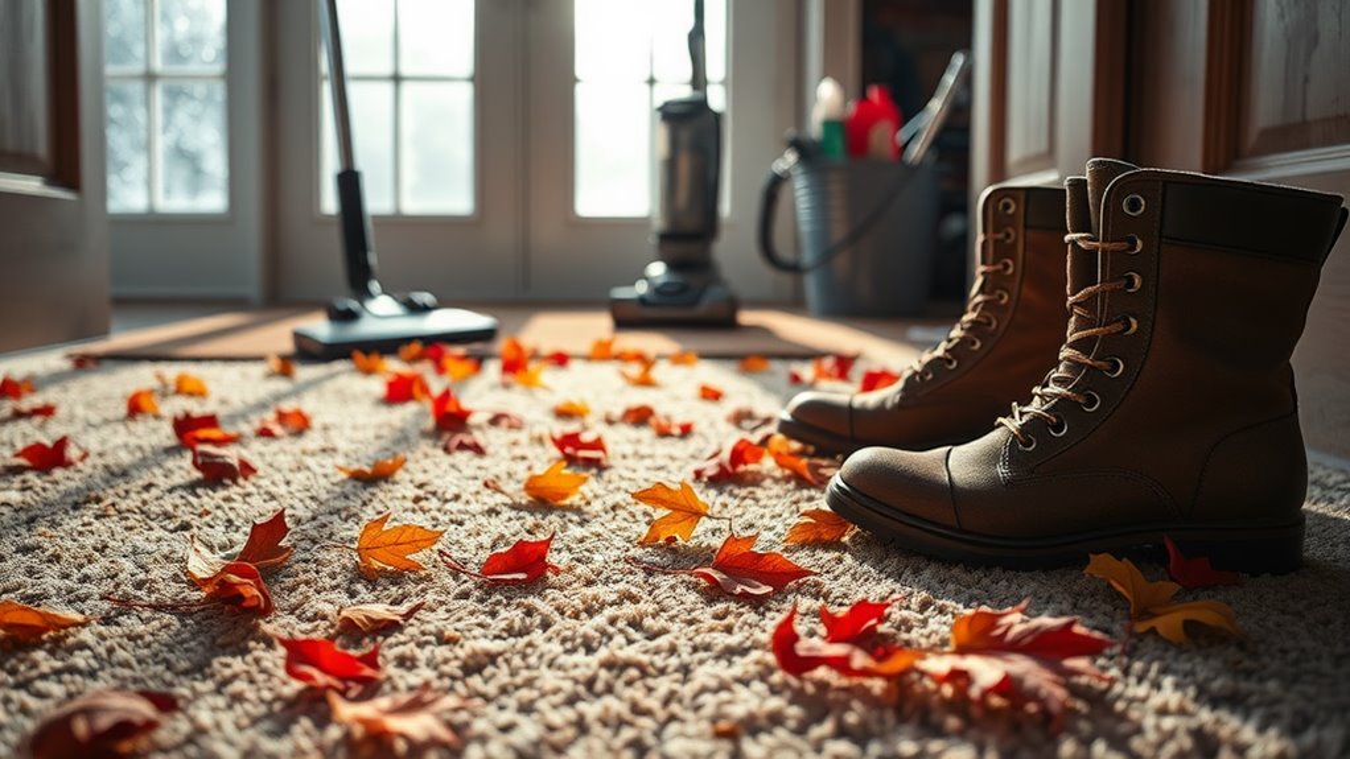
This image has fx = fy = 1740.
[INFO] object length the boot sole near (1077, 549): 1.0 feet
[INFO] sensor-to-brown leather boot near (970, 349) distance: 4.1 feet
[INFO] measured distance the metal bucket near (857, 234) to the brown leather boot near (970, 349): 4.7 feet
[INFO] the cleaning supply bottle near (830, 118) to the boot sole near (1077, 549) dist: 5.5 feet
